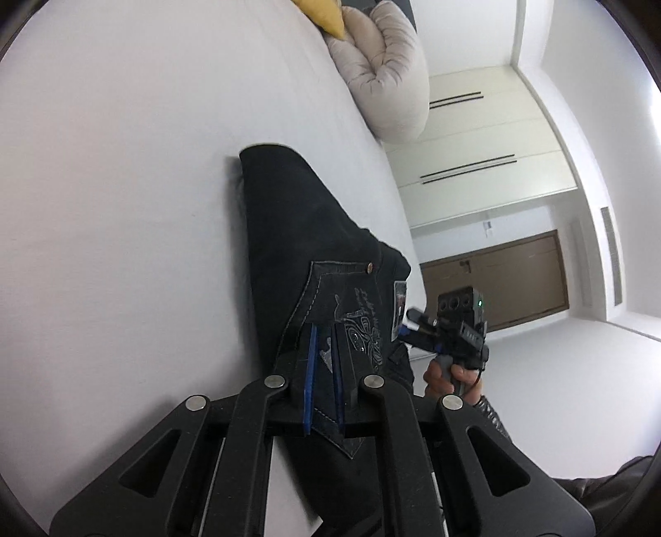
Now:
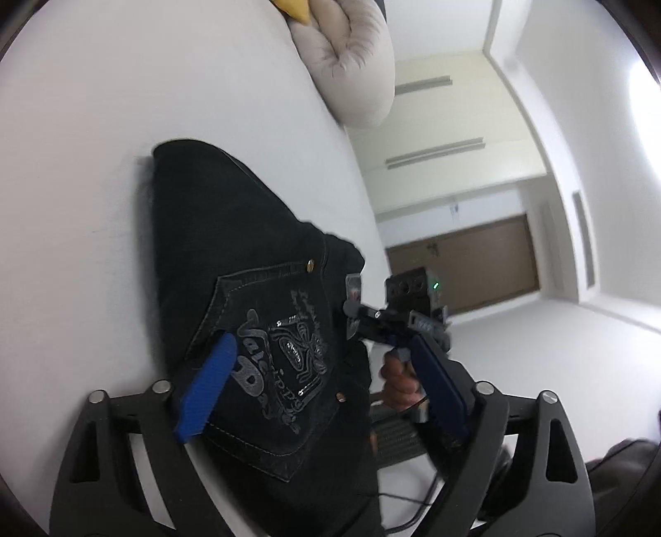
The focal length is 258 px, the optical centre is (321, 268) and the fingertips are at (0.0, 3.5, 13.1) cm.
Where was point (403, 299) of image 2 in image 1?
[452, 312]
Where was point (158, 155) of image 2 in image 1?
[248, 156]
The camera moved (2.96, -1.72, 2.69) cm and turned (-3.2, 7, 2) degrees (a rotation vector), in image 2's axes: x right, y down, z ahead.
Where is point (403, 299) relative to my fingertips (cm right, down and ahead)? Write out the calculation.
Match in image 1: (452, 312)
Lens distortion: too large to triangulate
Depth by eye ≈ 37.0 cm
Right of the camera ≈ 12.4 cm
Down from the camera ≈ 4.6 cm
From the fingertips = (right, down, depth) − fingertips = (12.4, 4.6, 37.0) − (0.0, 3.5, 13.1) = (12.4, 1.1, 23.9) cm
Would the fingertips close on that exact spot? no
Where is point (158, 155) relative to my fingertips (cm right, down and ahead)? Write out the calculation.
Match in image 1: (248, 156)
Lens distortion: too large to triangulate
Depth by eye ≈ 12.6 cm
Right of the camera ≈ -10.1 cm
Down from the camera ≈ -7.1 cm
From the fingertips = (right, down, depth) − fingertips = (-10.1, -7.1, 12.6) − (0.0, 3.5, 13.1) = (-10.1, -10.6, -0.5) cm
Would the fingertips close on that exact spot? no
